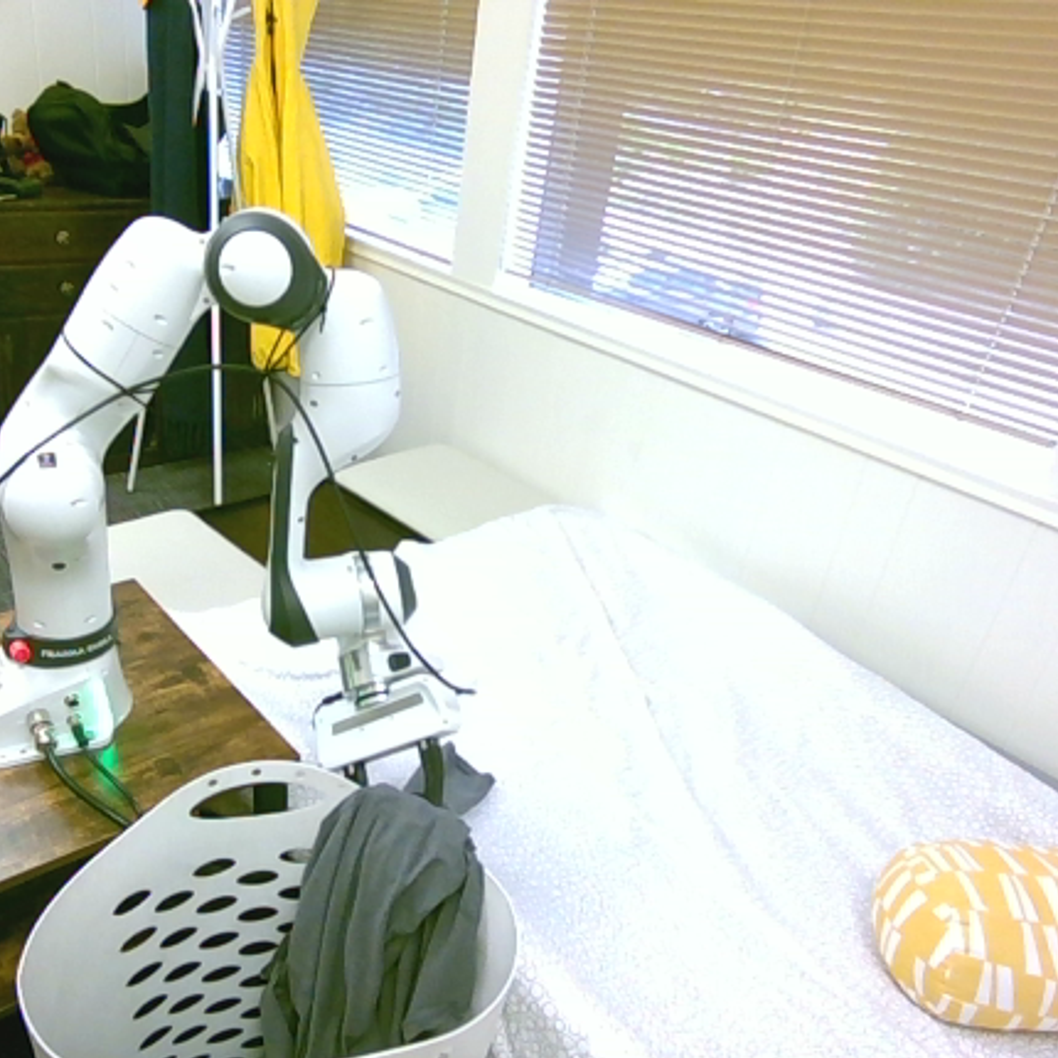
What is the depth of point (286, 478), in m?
1.061
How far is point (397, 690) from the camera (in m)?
1.166
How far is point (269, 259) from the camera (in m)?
0.911
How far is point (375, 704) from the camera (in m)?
1.186
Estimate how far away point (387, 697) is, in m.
1.177
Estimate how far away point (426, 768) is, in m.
1.134
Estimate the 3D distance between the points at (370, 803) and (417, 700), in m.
0.141
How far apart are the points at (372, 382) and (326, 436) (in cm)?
7.6
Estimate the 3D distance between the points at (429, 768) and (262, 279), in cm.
57.1
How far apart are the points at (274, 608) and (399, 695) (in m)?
0.188
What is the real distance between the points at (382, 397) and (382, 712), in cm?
38.4
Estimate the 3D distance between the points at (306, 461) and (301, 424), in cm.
4.0
